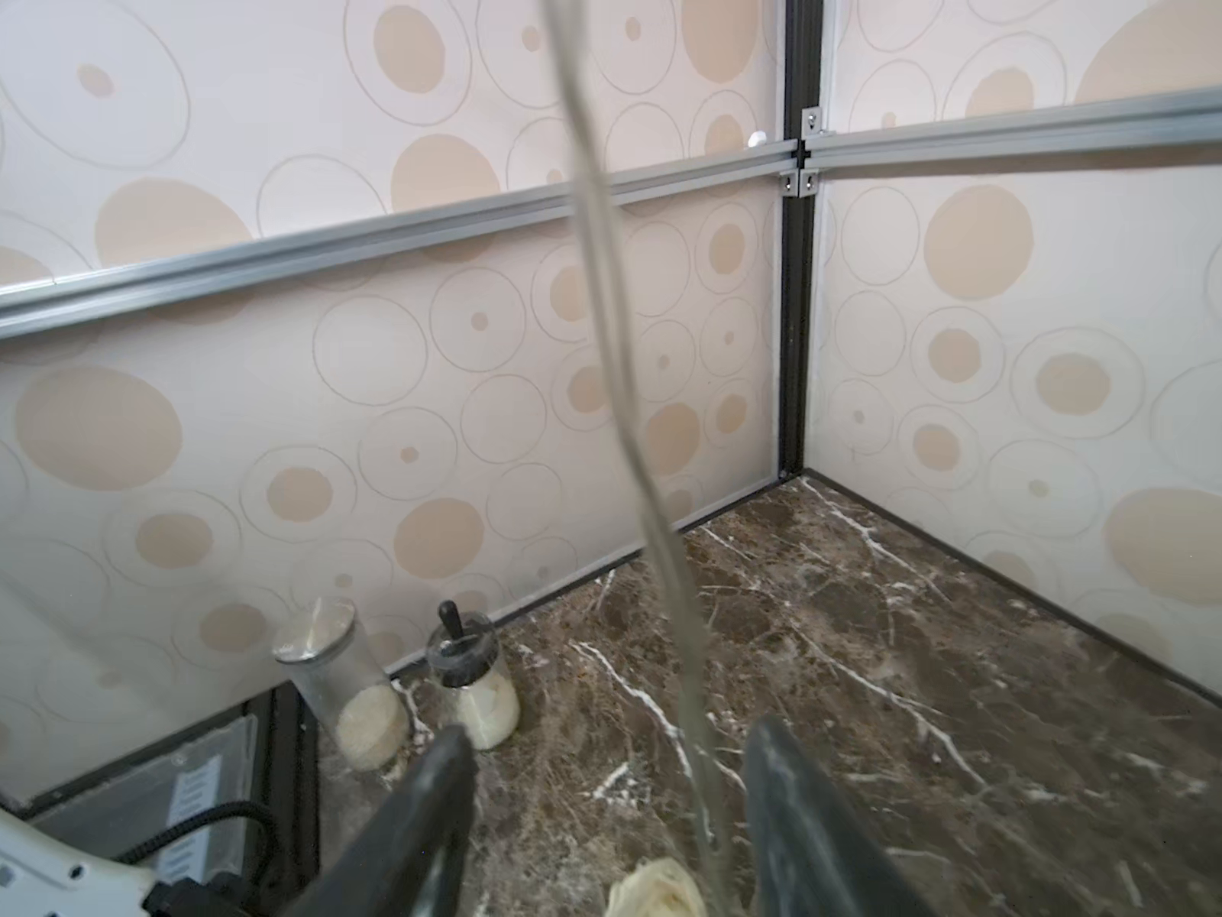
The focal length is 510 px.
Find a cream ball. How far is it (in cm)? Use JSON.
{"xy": [657, 888], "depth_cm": 38.1}
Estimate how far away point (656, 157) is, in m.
0.579
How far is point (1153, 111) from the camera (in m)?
0.361
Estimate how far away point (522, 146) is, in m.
0.510
